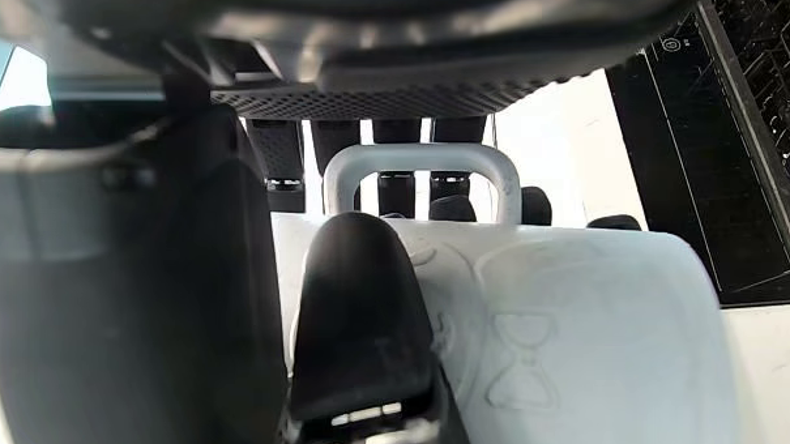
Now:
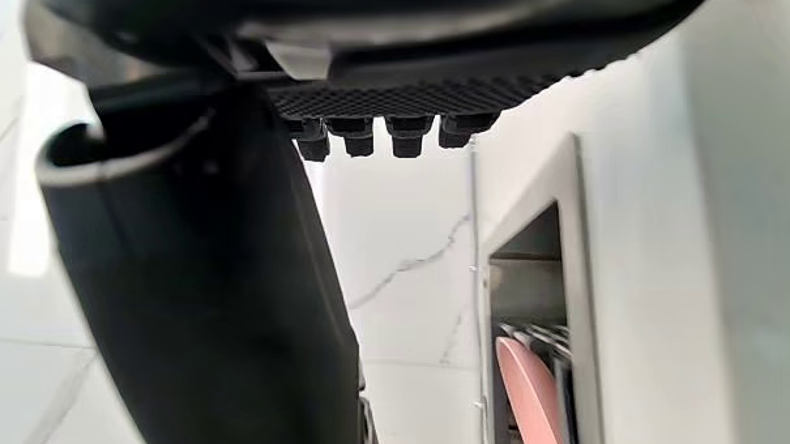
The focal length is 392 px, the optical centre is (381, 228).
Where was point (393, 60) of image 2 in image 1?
on the gripper
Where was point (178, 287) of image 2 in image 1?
on the gripper
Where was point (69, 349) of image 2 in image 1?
out of view
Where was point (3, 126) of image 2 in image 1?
hidden
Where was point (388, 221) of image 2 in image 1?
hidden
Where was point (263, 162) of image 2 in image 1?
on the gripper
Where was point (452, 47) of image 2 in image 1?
on the gripper
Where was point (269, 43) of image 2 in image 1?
on the gripper
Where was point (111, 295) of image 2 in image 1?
on the gripper
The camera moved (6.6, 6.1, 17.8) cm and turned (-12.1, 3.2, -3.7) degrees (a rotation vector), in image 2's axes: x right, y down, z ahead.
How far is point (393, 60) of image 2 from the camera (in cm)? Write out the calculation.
Same point in image 1: it moves with the camera, so can't triangulate
Depth ≈ 5.3 cm
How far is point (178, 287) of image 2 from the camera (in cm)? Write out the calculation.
Same point in image 1: it moves with the camera, so can't triangulate
Depth ≈ 4.8 cm
